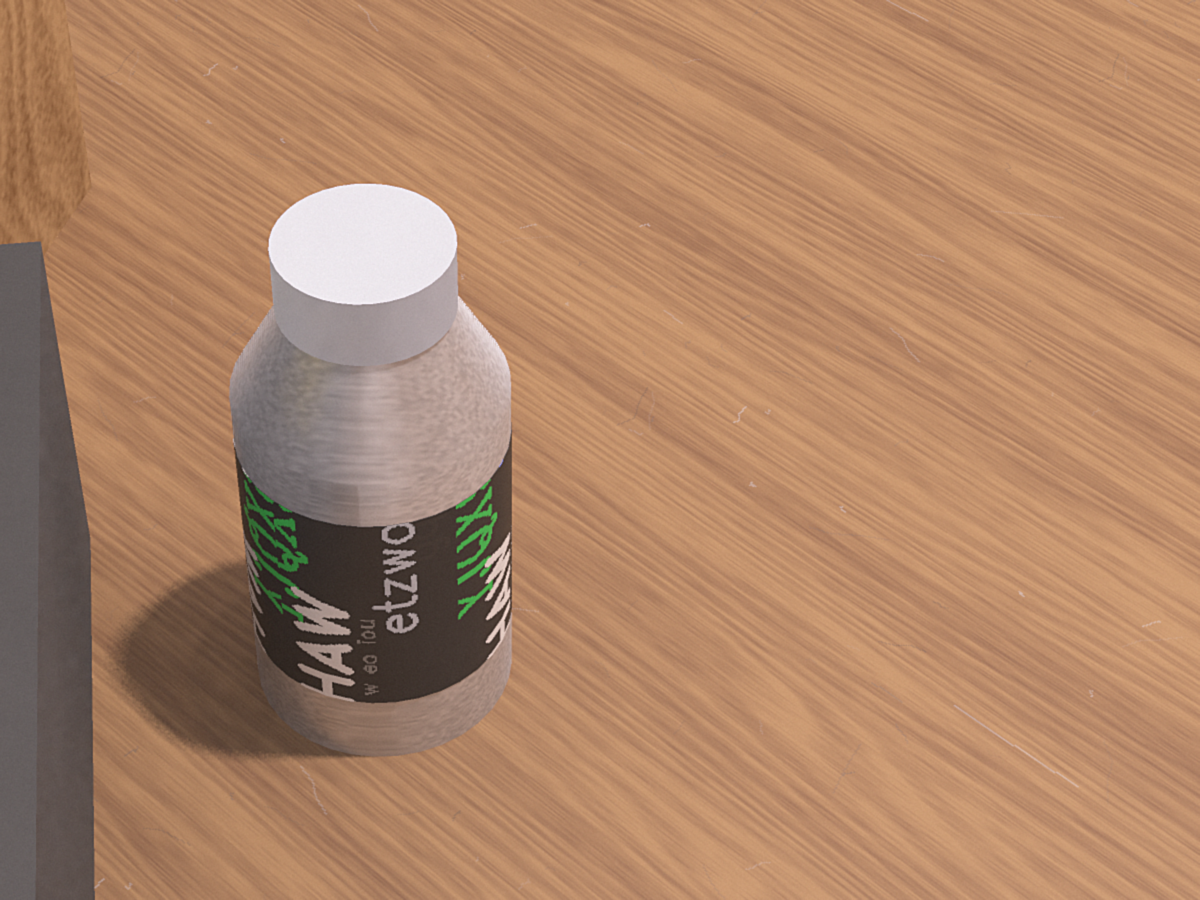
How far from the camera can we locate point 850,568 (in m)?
0.502

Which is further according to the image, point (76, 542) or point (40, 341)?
point (76, 542)

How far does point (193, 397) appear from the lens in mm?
532

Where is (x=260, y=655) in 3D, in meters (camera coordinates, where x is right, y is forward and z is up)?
(-0.062, 0.469, -0.037)

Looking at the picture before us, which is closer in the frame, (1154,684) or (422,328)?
(422,328)

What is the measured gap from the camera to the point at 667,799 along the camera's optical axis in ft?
1.512

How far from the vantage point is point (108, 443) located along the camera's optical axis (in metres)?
0.522

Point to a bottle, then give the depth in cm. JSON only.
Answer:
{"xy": [375, 479], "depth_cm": 41.7}

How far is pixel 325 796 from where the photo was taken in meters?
0.460

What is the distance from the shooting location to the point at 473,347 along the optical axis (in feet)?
1.395

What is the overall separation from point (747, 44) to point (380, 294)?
0.244m

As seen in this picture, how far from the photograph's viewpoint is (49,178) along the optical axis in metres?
0.558

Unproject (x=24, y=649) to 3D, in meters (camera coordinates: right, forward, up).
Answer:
(-0.085, 0.383, -0.030)

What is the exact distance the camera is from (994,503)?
0.516 metres

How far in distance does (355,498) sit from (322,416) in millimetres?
15

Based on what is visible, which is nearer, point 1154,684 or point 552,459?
point 1154,684

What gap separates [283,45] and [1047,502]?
22.3 cm

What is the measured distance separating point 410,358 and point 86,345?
0.495ft
